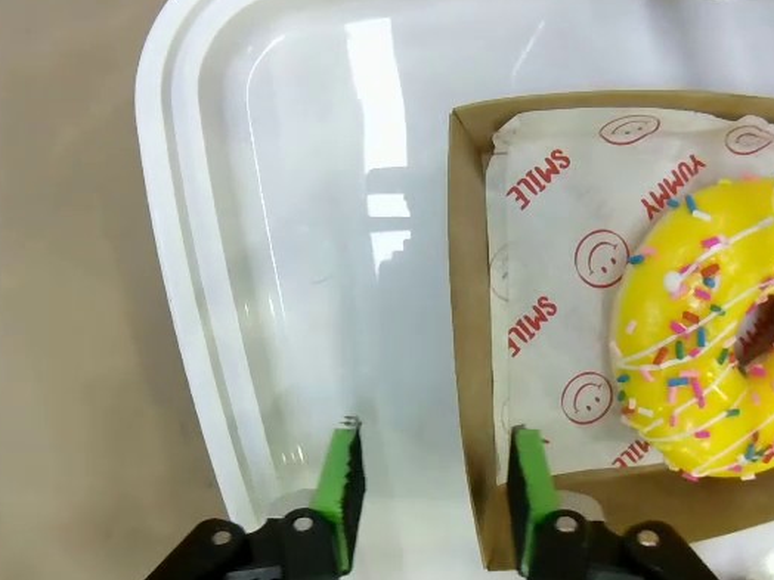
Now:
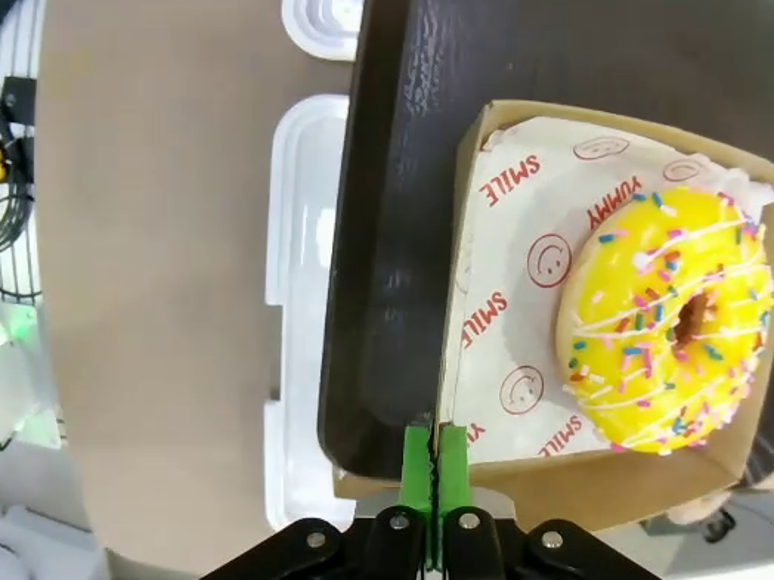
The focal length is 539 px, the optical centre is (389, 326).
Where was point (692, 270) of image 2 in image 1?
moved
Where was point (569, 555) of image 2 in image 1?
on the gripper
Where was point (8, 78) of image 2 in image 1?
out of view
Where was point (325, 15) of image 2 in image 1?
out of view
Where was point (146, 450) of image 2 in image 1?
out of view
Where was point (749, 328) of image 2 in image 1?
moved
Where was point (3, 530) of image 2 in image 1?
out of view
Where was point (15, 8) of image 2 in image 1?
out of view
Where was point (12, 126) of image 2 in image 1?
out of view
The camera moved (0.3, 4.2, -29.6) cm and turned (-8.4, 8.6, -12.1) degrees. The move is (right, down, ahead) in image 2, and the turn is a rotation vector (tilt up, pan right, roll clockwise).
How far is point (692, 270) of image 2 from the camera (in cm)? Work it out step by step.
Match in image 1: it moved, so can't triangulate
Depth ≈ 13.7 cm
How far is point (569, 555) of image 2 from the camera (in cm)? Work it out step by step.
Match in image 1: it moves with the camera, so can't triangulate
Depth ≈ 8.9 cm
